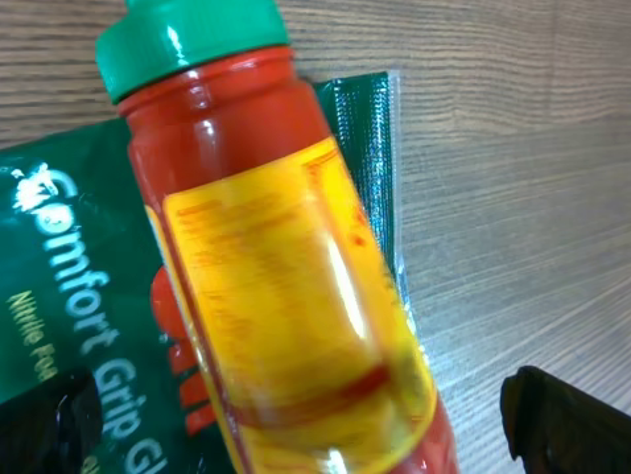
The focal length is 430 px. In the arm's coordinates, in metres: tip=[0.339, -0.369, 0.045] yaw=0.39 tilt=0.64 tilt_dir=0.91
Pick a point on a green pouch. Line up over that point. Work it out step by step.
Green pouch: at (3, 289)
Going straight down, the gripper lands at: (303, 388)
Offset right in the picture ~ -0.055 m
Offset up in the picture ~ 0.022 m
Picture right, in the arm's axes = (cos(yaw), sin(yaw)) = (cos(0.39), sin(0.39)) = (0.925, 0.380)
Picture up, in the arm's axes = (-sin(yaw), cos(yaw)) = (-0.380, 0.925)
Move = offset right * picture right + offset up * picture up = -0.055 * (0.925, 0.380) + 0.022 * (-0.380, 0.925) = (-0.059, -0.001) m
Target = tip + move = (0.339, -0.369) + (-0.059, -0.001) = (0.280, -0.370) m
Distance to move = sqrt((-0.059)**2 + (-0.001)**2) = 0.059 m
Lined up before moving (within 0.02 m)? 0.059 >= 0.02, so no
